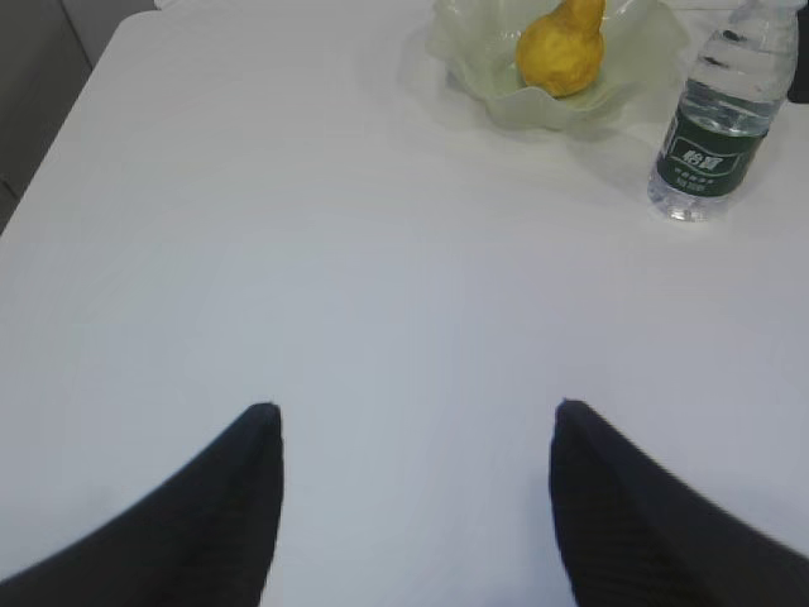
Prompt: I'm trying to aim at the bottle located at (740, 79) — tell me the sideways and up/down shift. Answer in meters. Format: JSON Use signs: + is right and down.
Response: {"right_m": 0.198, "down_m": -0.052}

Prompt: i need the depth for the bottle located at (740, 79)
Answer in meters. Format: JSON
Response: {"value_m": 0.379}

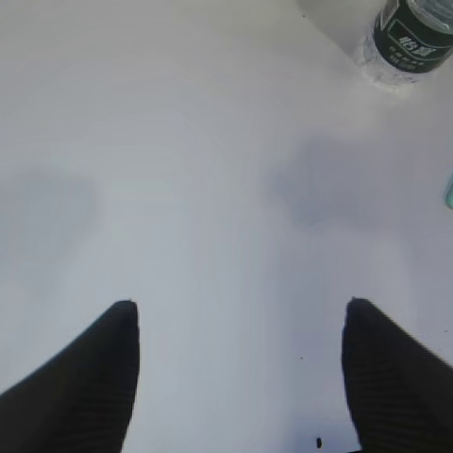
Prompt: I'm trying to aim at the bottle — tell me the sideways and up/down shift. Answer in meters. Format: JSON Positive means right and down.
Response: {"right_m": 0.112, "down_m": -0.069}

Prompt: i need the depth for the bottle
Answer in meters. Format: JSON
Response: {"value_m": 0.300}

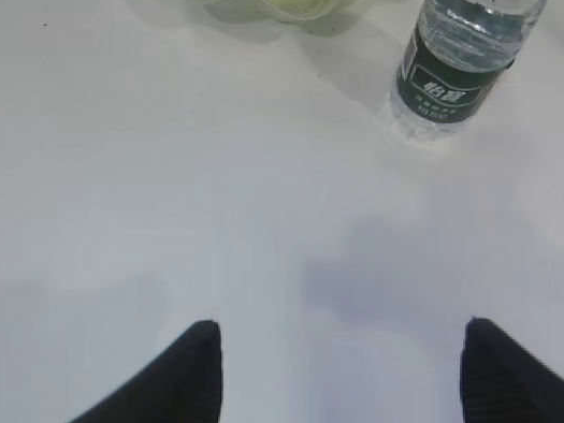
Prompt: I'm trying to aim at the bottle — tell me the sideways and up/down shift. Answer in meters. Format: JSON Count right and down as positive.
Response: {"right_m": 0.068, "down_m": -0.069}

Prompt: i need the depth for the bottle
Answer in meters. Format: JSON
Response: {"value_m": 0.265}

